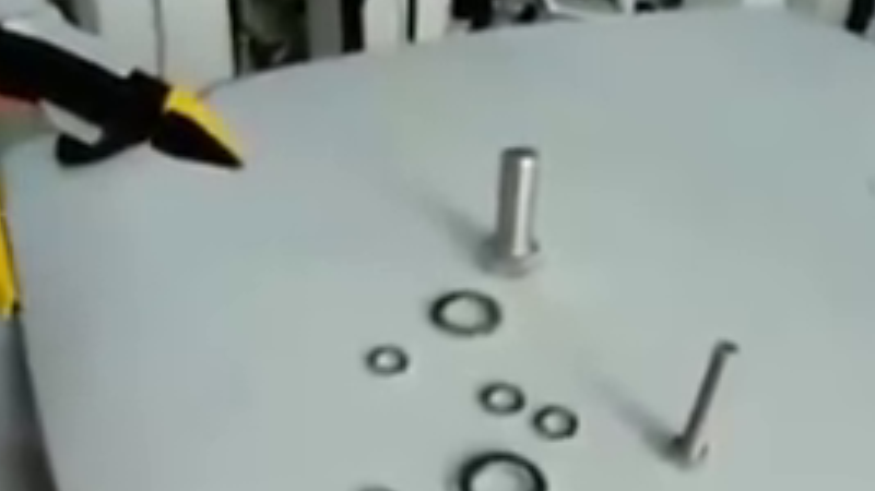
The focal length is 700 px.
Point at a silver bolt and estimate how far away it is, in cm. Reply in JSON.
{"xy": [693, 440], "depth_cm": 26.1}
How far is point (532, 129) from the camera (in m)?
0.51
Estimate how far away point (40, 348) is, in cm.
31.6
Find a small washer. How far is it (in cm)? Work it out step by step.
Location: (506, 489)
Endpoints: (457, 487), (548, 487)
Apparent span = 548 − 457 = 91 px
Actual span ≈ 3.5 cm
Depth = focal length × actual span / apparent span = 700 × 3.5 / 91 = 26.9 cm
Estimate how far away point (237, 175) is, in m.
0.45
